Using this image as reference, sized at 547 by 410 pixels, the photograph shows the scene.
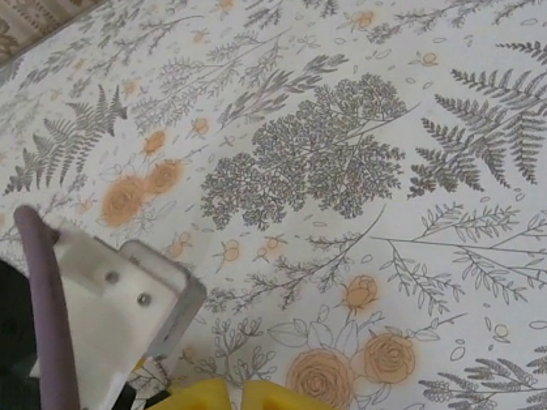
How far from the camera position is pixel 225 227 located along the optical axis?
35.6 centimetres

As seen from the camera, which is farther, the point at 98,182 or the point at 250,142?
the point at 98,182

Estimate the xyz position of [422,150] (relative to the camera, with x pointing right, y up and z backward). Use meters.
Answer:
(0.090, 0.033, -0.318)

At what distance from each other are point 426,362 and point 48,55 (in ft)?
1.671

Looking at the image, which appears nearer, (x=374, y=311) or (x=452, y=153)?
(x=374, y=311)

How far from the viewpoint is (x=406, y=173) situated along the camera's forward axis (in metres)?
0.316

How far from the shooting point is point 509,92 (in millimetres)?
311

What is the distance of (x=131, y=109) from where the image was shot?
17.89 inches

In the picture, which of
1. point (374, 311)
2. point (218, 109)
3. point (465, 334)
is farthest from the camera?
point (218, 109)

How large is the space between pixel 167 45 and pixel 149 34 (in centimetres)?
3.4

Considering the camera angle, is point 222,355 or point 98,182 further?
point 98,182

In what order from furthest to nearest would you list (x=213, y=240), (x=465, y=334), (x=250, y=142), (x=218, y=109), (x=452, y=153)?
(x=218, y=109), (x=250, y=142), (x=213, y=240), (x=452, y=153), (x=465, y=334)

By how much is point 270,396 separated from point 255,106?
326 millimetres

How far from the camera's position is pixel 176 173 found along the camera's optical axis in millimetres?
397

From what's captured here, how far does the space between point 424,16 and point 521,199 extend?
0.151m

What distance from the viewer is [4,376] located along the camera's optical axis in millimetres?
125

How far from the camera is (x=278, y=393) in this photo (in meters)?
0.084

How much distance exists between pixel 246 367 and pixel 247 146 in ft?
0.519

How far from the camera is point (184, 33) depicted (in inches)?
18.39

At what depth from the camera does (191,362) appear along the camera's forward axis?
0.322 meters

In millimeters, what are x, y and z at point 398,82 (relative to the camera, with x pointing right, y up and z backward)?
(82, 81, -346)

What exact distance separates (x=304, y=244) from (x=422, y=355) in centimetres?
9.5

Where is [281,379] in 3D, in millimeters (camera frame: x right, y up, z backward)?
(4, -101, -294)
